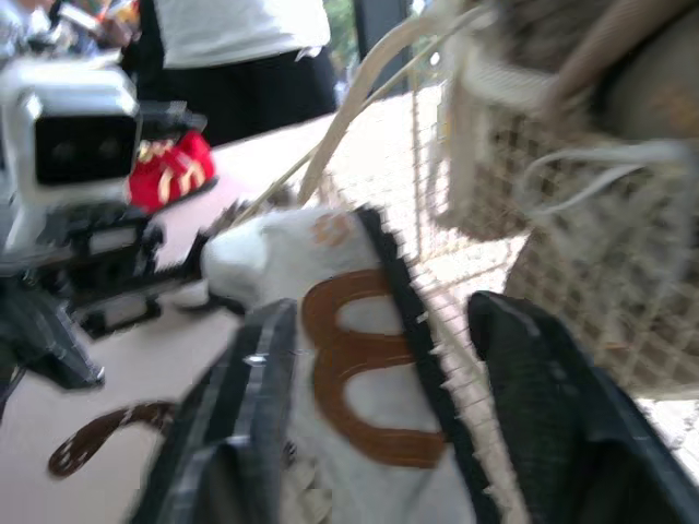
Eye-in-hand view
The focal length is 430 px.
I need the actual distance from the surface at x=64, y=336 to the surface at x=575, y=92, not the on-screen one.
A. 19 cm B. 33 cm C. 10 cm D. 60 cm
A.
how much further back is the surface at x=471, y=185 compared to the surface at x=575, y=92
A. 15 cm B. 33 cm C. 7 cm
C.
Depth reading at the surface at x=663, y=109?
A. 6 cm B. 12 cm
B.
Give me the range from the camera to the surface at x=520, y=144.
A. 10 cm B. 18 cm
B.
Verify: the surface at x=309, y=81 has smaller depth from the camera than the surface at x=64, y=336.
A. Yes B. No
B.
What is the distance between the camera and the surface at x=312, y=497?
A. 23 cm B. 13 cm
B.
